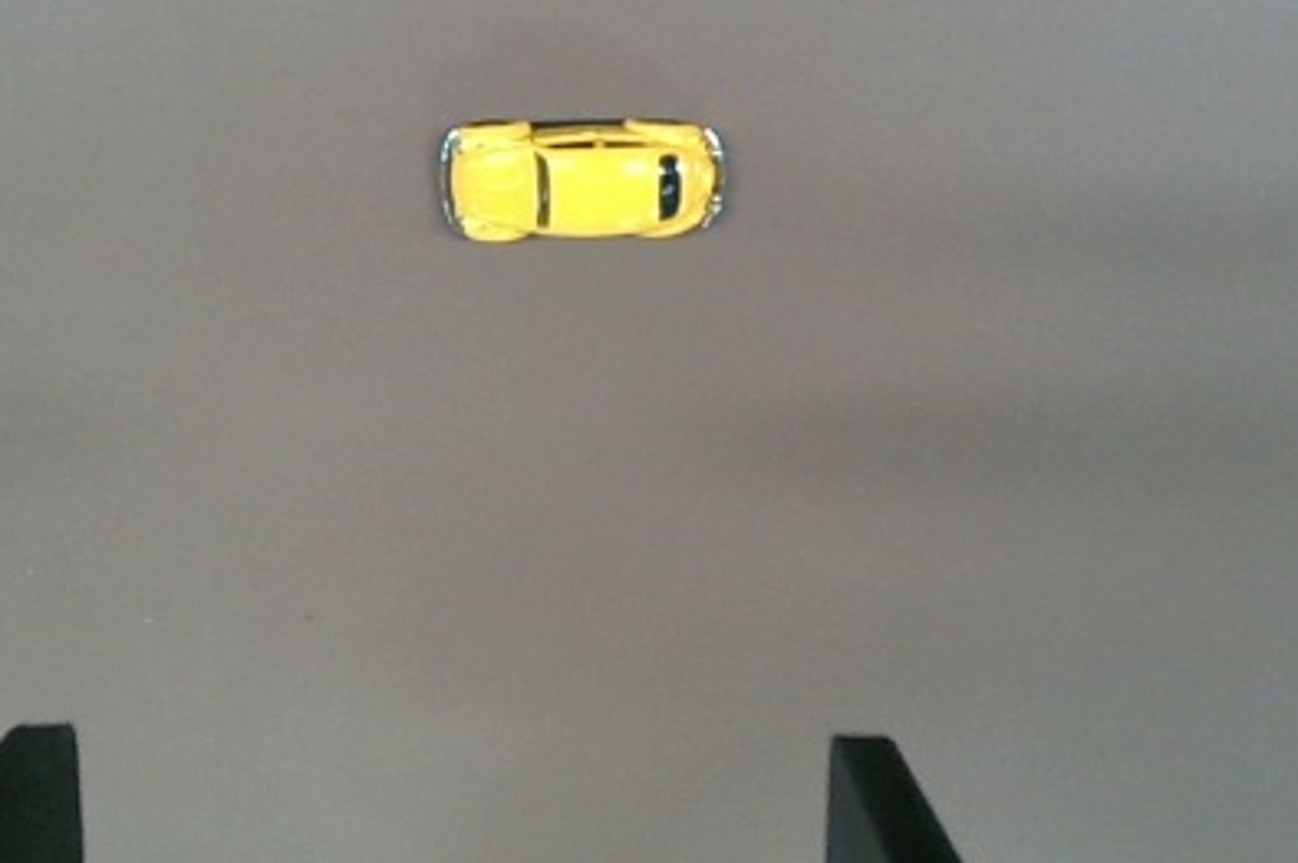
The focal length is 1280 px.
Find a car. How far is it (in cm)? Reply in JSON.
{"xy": [588, 176], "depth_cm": 48.8}
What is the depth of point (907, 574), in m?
0.578
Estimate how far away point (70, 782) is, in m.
0.177
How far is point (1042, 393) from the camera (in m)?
0.554
